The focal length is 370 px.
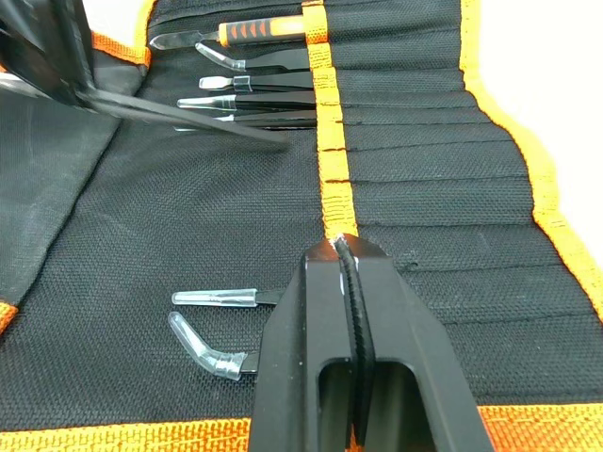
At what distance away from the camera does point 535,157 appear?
12.4 centimetres

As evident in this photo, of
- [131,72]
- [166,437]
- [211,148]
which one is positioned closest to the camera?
[166,437]

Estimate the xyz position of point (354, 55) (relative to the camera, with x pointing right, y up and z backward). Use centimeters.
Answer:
(2.4, 7.6, -16.6)

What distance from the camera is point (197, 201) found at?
12.9cm

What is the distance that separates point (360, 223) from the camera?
0.12 meters

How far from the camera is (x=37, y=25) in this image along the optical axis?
0.11m

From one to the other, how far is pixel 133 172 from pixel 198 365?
0.08 metres

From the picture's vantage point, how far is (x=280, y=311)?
0.07m

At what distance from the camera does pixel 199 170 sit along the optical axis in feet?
0.45

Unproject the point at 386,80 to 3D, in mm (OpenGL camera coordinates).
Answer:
(37, 63, -162)

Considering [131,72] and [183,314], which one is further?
[131,72]

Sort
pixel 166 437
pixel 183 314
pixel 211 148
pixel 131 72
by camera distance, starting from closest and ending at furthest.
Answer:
pixel 166 437
pixel 183 314
pixel 211 148
pixel 131 72

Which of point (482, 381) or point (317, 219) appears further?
point (317, 219)

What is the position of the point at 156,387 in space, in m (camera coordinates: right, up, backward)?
(-0.035, -0.040, -0.089)

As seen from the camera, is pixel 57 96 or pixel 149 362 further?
pixel 57 96

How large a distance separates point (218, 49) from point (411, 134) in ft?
0.34

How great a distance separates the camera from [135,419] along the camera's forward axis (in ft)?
0.28

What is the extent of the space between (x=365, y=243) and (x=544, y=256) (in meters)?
0.05

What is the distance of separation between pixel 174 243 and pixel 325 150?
6.3 centimetres

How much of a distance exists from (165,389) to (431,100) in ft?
0.47

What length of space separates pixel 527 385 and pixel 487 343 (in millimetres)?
12

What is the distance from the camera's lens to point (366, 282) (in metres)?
0.07

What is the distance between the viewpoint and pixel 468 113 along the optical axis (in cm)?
15.0
